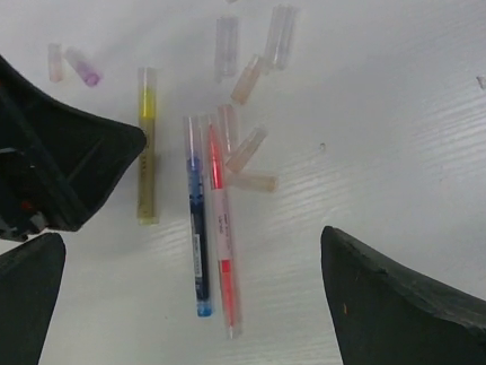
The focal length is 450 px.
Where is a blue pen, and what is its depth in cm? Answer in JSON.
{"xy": [193, 130], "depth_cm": 32.1}
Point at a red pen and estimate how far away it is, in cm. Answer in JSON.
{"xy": [224, 254], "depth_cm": 30.2}
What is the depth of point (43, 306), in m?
0.13
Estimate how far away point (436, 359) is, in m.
0.08
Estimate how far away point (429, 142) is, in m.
0.25
